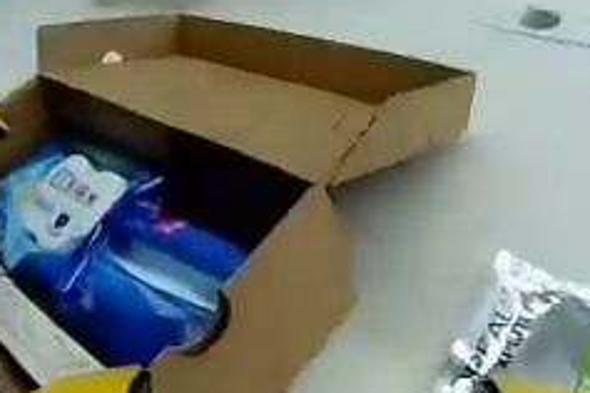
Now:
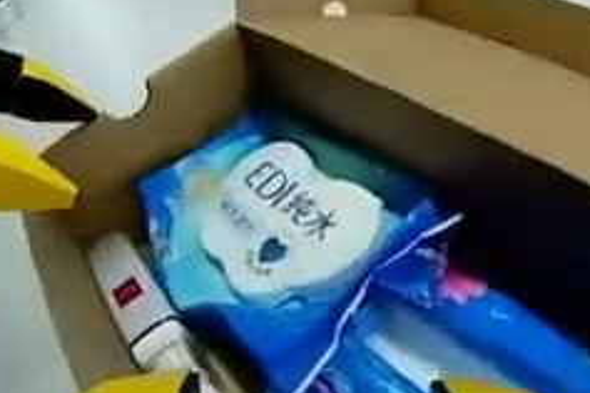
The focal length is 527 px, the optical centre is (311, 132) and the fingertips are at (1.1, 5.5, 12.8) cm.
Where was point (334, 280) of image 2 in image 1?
[92, 228]
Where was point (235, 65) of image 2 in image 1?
[38, 106]
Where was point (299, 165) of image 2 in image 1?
[82, 167]
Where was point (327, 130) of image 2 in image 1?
[100, 142]
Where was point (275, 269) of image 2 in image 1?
[63, 231]
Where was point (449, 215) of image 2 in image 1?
[154, 178]
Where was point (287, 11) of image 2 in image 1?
[76, 62]
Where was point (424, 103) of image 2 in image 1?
[143, 114]
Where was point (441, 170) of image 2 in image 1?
[153, 152]
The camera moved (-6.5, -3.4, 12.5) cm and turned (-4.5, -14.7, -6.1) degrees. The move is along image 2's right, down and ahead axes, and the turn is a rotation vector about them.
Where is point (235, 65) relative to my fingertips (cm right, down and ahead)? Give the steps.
In image 1: (38, 106)
Lens distortion: too large to triangulate
Depth by eye ≈ 30.2 cm
Right of the camera = (x - centre x) × depth / focal length = (235 - 311) × 30.2 / 527 = -4.4 cm
Down from the camera = (y - centre y) × depth / focal length = (65 - 132) × 30.2 / 527 = -3.8 cm
Offset = (right, down, depth) - fingertips = (-4.4, -3.8, 30.2) - (1.1, 5.5, 12.8) = (-5.5, -9.3, 17.4) cm
Between the fingers? no
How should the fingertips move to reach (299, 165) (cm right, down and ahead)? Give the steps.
In image 1: (82, 167)
Lens distortion: too large to triangulate
Depth by eye ≈ 26.8 cm
Right of the camera = (x - centre x) × depth / focal length = (299 - 311) × 26.8 / 527 = -0.6 cm
Down from the camera = (y - centre y) × depth / focal length = (165 - 132) × 26.8 / 527 = 1.7 cm
Offset = (right, down, depth) - fingertips = (-0.6, 1.7, 26.8) - (1.1, 5.5, 12.8) = (-1.7, -3.8, 14.0) cm
Between the fingers? no
